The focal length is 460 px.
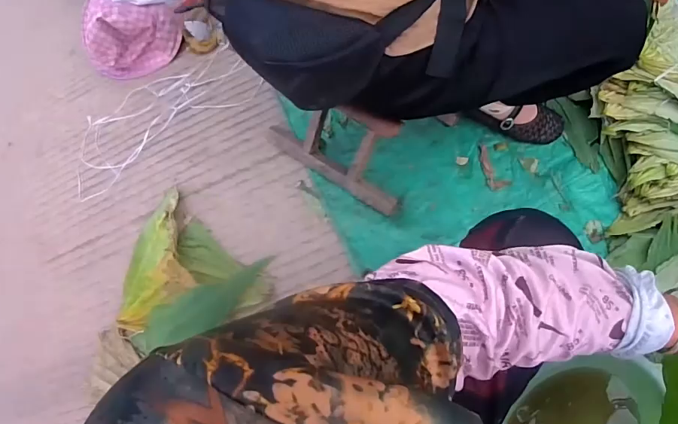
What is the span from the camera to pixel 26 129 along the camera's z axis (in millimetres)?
1099

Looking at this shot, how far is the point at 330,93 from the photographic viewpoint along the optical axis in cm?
55.4

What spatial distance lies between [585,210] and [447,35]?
22.28 inches

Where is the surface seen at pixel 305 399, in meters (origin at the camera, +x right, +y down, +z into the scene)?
(-0.011, 0.060, 0.139)

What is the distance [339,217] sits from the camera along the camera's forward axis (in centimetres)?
89.2

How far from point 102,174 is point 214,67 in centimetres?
37.8

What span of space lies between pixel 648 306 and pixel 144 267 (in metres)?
0.86

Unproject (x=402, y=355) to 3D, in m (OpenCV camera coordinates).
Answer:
(0.032, 0.073, 0.225)

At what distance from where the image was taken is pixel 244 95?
3.385ft

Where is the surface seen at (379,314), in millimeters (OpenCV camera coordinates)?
(21, 53, 235)

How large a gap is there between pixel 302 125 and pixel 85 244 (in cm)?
55.6

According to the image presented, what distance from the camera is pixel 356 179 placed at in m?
0.87

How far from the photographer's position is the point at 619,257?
0.77 metres

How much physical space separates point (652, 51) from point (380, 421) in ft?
3.18

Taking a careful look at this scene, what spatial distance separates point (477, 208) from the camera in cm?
87.1

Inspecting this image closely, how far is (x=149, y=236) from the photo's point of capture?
905 millimetres

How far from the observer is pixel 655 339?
0.32m

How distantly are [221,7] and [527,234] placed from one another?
17.26 inches
